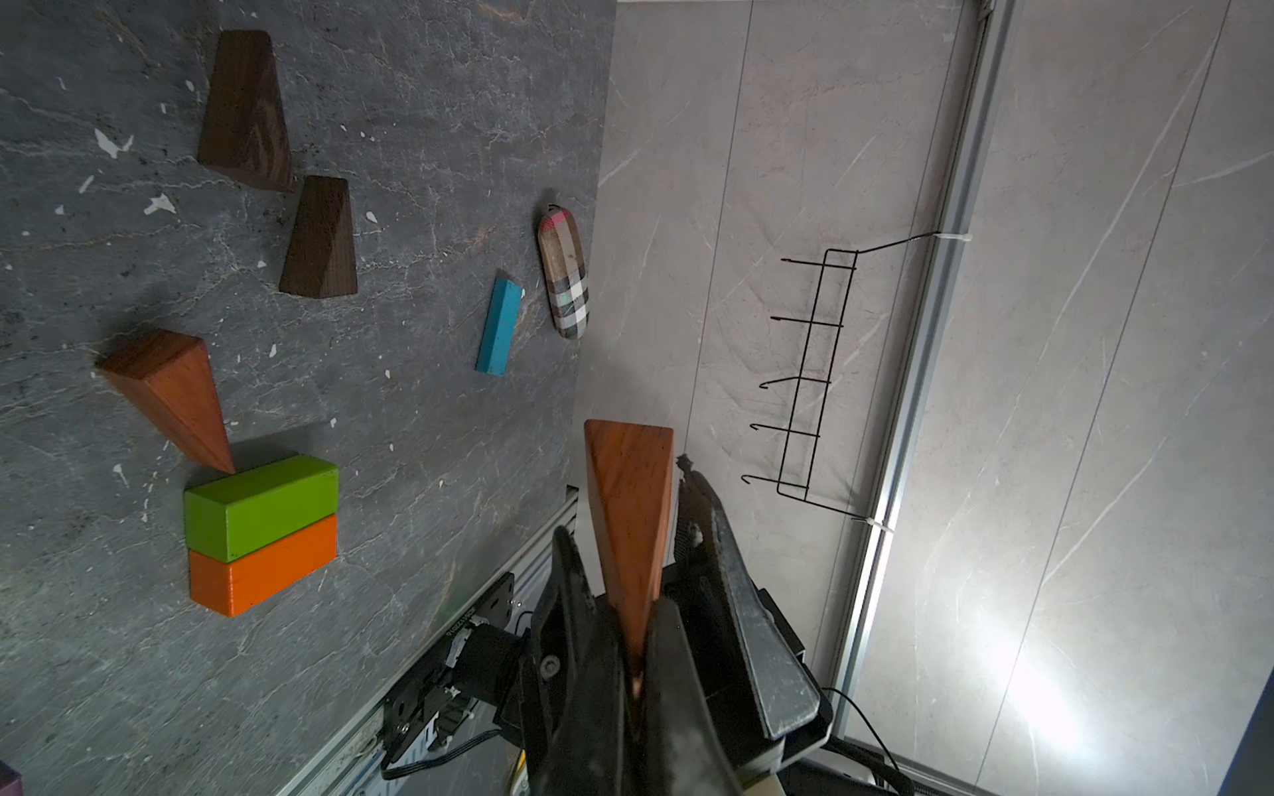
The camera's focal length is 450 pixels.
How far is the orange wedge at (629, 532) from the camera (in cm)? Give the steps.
Real size: about 5.0 cm
Endpoints: (629, 423), (629, 672)
Size in pixels = 672 - 423 = 249 px
Distance = focal length * real size / size in pixels = 450 * 5.0 / 249 = 9.0 cm
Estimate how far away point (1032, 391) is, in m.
0.570
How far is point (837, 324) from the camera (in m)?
0.625
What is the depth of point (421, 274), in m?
0.346
